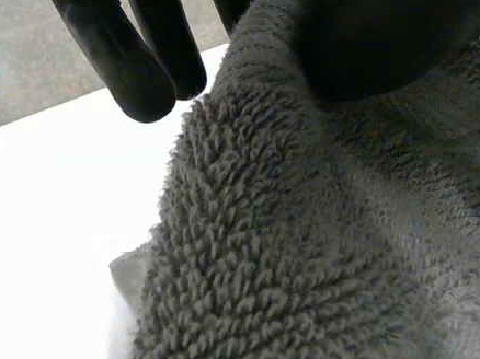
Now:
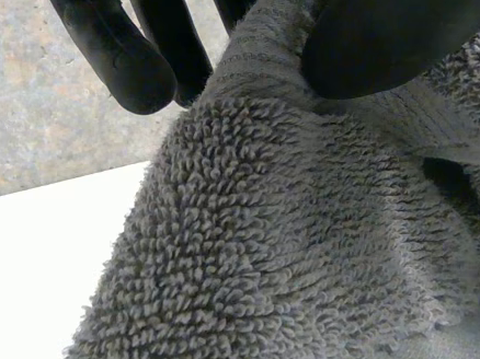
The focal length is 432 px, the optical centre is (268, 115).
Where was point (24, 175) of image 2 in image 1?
[84, 82]
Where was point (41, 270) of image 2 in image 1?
[110, 144]
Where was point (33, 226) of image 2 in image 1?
[99, 117]
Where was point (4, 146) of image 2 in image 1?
[63, 59]
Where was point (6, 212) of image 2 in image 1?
[76, 111]
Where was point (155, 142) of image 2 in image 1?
hidden
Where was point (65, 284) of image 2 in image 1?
[129, 149]
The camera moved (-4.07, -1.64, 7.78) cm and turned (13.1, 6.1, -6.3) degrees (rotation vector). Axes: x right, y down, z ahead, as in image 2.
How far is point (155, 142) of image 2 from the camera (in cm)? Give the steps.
Same point in image 1: hidden, so can't triangulate
Estimated depth ≈ 60.2 cm
